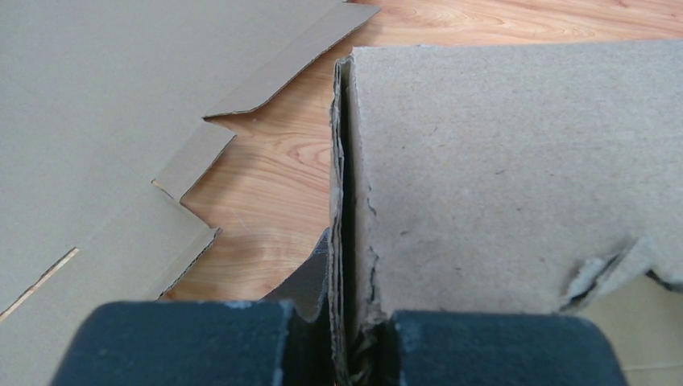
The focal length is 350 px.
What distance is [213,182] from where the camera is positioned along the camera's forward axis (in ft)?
0.82

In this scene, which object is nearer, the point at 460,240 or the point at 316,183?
the point at 460,240

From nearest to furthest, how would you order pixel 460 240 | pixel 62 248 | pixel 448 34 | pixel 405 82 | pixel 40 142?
pixel 460 240
pixel 405 82
pixel 62 248
pixel 40 142
pixel 448 34

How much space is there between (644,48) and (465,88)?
55 mm

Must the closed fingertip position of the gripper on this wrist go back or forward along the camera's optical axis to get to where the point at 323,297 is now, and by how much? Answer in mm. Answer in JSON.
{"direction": "back", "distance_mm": 70}

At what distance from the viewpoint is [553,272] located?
0.06m

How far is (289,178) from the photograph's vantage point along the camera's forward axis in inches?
10.05

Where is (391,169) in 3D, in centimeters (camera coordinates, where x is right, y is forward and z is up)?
(0.9, 7.5, 0.6)

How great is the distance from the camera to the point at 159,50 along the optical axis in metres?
0.29

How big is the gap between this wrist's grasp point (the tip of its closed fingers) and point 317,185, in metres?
0.11

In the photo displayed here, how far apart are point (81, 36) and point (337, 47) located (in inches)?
8.42

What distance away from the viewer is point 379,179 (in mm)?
74

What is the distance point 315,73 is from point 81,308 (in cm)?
23.6

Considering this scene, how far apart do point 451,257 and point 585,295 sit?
0.02 m

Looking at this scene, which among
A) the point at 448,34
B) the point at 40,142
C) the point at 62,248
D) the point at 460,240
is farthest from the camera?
the point at 448,34

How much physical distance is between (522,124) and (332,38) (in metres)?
0.23

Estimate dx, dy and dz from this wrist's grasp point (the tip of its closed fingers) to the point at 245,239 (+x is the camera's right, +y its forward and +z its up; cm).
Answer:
(-6.8, 8.5, -1.1)

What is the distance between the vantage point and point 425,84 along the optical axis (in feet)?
0.29

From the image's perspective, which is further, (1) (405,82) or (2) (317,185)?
(2) (317,185)

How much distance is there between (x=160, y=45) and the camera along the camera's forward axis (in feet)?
0.95

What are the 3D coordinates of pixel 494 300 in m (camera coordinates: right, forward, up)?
(0.026, 0.061, -0.018)

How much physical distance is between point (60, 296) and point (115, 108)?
13.9cm

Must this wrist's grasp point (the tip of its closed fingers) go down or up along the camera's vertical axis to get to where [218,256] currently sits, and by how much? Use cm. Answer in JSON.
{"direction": "down", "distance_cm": 2.2}

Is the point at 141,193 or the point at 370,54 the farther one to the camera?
the point at 141,193

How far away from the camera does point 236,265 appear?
0.23 metres

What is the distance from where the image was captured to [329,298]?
7.8 centimetres

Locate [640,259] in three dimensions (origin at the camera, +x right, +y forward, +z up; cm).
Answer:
(5.5, 6.4, -1.2)
